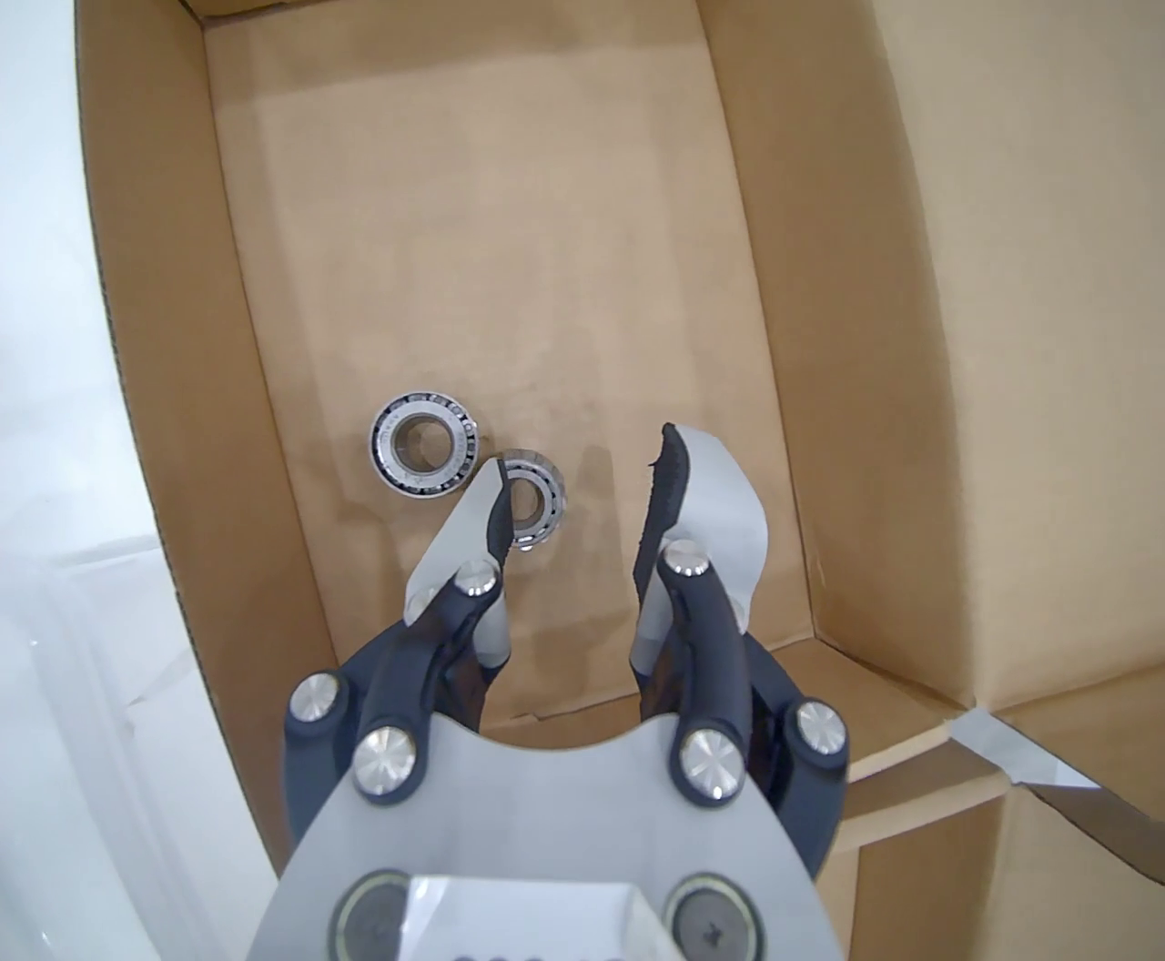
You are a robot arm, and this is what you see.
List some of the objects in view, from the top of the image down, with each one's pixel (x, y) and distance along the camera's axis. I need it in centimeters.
brown cardboard box: [903, 257]; 11.9 cm
metal roller bearing: [393, 427]; 15.1 cm
metal roller bearing: [531, 467]; 15.3 cm

